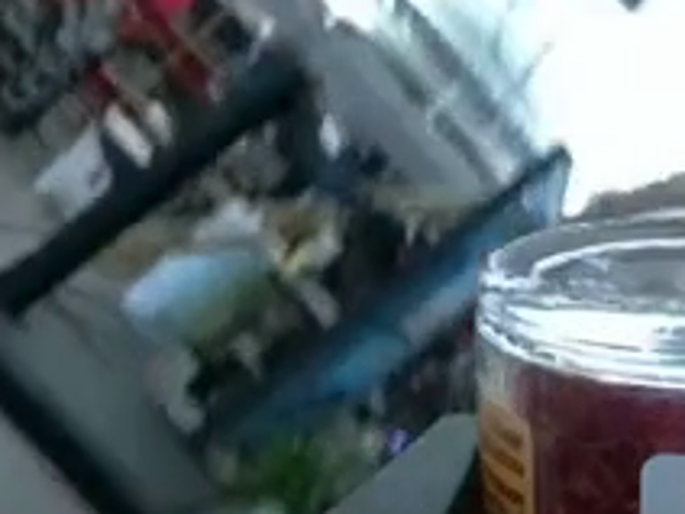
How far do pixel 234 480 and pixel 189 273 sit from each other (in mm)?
349

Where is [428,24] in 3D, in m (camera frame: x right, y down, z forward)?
(0.367, -0.974, 4.431)

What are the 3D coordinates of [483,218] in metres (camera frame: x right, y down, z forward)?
(0.119, -0.033, 0.881)

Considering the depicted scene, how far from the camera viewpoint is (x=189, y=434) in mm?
1272

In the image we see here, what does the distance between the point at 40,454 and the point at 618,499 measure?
1.115 metres

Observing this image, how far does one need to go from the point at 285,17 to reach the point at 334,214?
3.508m

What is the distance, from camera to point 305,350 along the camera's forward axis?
3.490 feet

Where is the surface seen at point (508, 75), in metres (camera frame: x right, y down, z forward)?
(0.655, -0.712, 4.092)

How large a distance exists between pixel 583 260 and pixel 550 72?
4266 millimetres

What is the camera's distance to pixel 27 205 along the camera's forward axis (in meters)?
5.302

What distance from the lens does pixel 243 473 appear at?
1.132 meters

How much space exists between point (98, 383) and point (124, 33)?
149.81 inches

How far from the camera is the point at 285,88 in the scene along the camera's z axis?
3.492 ft

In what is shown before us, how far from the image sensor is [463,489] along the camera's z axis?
0.087 m

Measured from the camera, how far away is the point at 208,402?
133.3 cm

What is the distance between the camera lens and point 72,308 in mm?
1344

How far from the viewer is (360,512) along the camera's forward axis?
0.083 meters

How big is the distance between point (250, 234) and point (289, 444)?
1.120 ft
